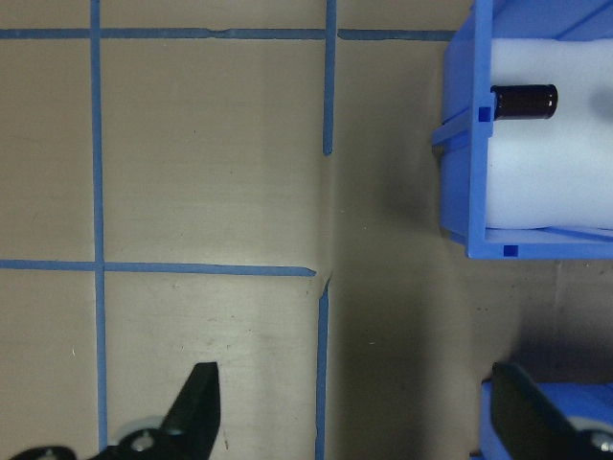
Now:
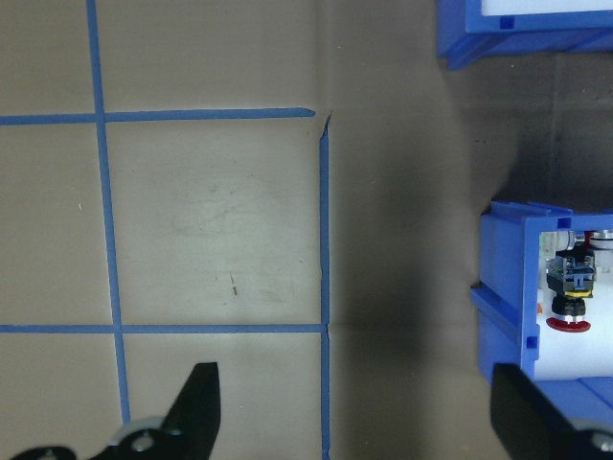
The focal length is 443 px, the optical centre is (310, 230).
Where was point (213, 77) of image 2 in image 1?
[215, 233]
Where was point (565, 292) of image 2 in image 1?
out of view
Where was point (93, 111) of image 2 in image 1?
[93, 260]
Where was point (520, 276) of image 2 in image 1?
out of view
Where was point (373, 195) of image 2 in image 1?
[372, 357]
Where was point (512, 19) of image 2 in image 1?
[516, 248]
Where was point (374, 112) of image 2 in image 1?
[376, 275]
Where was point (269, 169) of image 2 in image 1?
[267, 325]
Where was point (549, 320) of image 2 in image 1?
out of view
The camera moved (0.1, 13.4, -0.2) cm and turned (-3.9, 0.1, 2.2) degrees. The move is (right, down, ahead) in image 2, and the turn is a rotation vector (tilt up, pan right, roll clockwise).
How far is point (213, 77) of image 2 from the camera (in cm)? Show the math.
Same point in image 1: (215, 233)
Lens distortion: small
Without the rotation = (215, 233) rotated by (3.9, -0.1, -2.2) degrees = (214, 206)
Disparity in y = 206 − 77 = 129 px
Pixels from centre = 206 − 230 = -24 px
Depth = (focal length × move down − pixels from centre × move ahead) ÷ disparity = (443 × 13.4 − (-24) × (-0.2)) ÷ 129 = (5936.2 − 4.8) ÷ 129 = 5931.4 ÷ 129 = 46.0 cm
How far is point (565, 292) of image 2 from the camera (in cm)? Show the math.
Same point in image 1: out of view, so can't triangulate
Depth ≈ 41.5 cm
